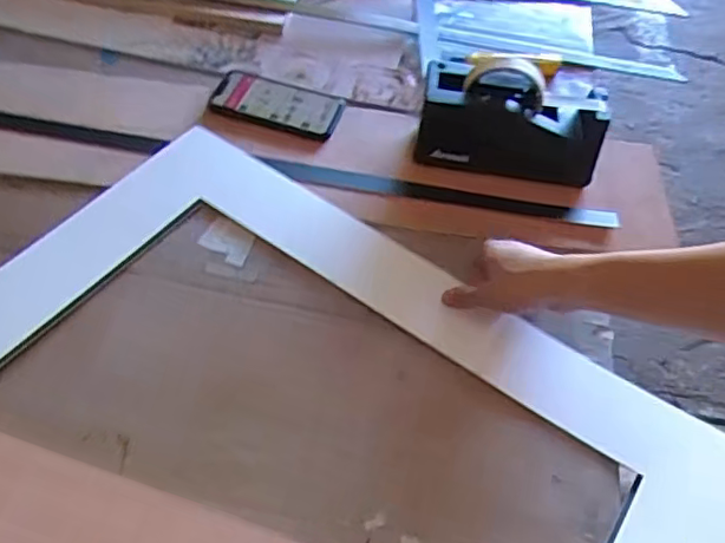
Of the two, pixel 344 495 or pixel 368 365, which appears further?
pixel 368 365

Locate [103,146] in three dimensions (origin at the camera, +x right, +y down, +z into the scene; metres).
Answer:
(-0.289, -0.139, 0.771)

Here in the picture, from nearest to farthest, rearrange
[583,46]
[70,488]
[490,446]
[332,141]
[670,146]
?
[70,488], [490,446], [332,141], [583,46], [670,146]

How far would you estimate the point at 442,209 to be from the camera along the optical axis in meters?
0.742

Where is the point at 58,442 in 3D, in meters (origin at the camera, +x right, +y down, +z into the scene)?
(-0.250, 0.140, 0.567)

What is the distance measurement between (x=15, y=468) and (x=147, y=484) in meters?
0.099

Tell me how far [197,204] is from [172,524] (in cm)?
32.6

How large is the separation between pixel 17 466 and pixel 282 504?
206mm

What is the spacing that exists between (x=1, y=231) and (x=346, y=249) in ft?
1.135

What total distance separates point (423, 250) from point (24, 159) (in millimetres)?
442

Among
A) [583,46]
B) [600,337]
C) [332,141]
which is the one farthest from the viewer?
[583,46]

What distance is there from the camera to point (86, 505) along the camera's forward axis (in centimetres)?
51.4

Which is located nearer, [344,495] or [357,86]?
[344,495]

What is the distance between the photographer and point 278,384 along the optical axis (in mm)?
618

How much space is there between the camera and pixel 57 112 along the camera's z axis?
0.799 meters

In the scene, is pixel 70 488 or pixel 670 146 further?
pixel 670 146

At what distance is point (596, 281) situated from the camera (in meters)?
0.516

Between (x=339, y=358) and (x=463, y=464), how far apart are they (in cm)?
14.5

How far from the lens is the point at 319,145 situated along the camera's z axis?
2.588 ft

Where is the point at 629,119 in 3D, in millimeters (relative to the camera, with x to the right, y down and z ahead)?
(822, -466, 2123)

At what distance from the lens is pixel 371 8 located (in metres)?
0.961

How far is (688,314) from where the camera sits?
465 millimetres

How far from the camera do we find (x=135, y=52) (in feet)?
2.856
